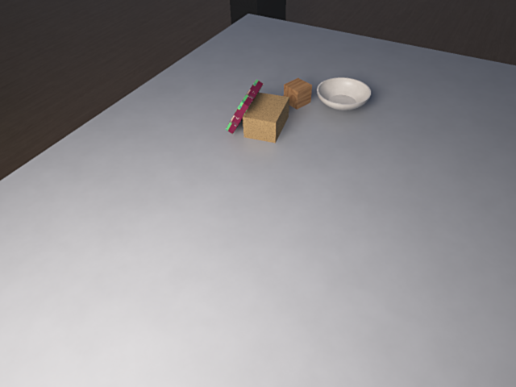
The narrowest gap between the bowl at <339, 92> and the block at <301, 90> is 11 mm.
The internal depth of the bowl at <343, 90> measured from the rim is 28 mm.
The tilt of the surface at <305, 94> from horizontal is 90°.
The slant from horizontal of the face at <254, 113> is 0°.
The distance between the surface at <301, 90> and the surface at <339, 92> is 104 mm.
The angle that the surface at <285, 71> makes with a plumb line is 90°.
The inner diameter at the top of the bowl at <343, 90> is 107 mm.
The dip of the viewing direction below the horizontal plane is 44°.
